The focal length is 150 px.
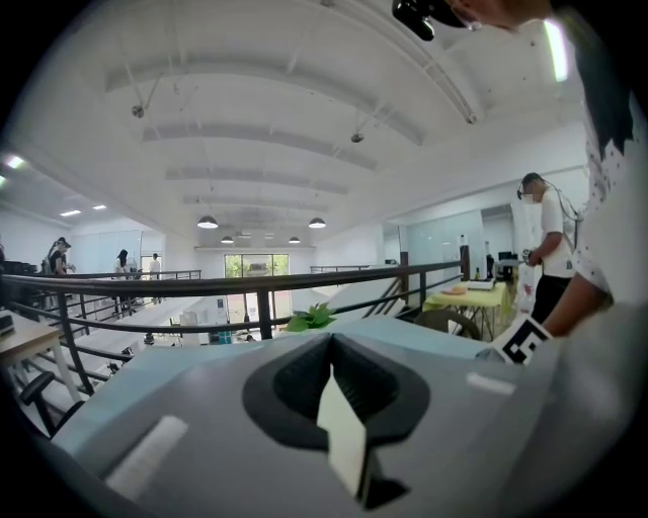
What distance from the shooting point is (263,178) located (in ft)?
13.259

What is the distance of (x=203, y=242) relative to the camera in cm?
528.3

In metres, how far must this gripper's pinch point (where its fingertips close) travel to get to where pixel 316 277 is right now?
0.707

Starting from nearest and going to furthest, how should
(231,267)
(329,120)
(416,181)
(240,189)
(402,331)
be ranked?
(402,331)
(329,120)
(416,181)
(240,189)
(231,267)

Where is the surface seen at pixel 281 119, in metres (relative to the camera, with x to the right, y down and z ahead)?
(-0.889, -2.704, 2.312)

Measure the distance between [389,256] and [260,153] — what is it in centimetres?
531.1

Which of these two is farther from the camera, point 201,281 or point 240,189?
point 240,189

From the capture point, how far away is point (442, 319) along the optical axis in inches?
40.12

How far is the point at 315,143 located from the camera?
3098 mm

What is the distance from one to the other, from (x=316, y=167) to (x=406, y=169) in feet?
8.076

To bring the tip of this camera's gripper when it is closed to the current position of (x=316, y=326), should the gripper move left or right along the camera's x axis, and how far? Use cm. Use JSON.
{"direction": "left", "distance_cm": 4.6}

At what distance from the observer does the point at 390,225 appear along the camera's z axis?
521.0 cm

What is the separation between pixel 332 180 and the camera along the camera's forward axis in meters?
4.658

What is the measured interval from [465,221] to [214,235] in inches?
354.46

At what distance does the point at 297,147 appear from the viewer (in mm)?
2951

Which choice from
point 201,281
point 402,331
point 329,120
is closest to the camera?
point 201,281

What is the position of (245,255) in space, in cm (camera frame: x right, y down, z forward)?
(-323.8, -9.8, 561.3)

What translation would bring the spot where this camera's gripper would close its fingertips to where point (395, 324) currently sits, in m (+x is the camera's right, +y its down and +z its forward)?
(0.371, 0.318, 0.664)

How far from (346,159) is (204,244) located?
6187mm

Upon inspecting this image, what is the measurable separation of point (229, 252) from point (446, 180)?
713.1 cm

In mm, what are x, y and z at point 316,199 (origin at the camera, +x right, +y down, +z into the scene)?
(-421, -2215, 5579)

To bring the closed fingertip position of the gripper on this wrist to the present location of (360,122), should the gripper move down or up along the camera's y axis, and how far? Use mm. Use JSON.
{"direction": "up", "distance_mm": 2778}

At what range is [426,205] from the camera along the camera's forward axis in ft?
9.873

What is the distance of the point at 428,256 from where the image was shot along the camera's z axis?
15.273 feet

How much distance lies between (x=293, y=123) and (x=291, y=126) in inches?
3.68

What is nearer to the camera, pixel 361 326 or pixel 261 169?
pixel 361 326

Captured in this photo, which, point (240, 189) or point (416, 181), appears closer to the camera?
point (416, 181)
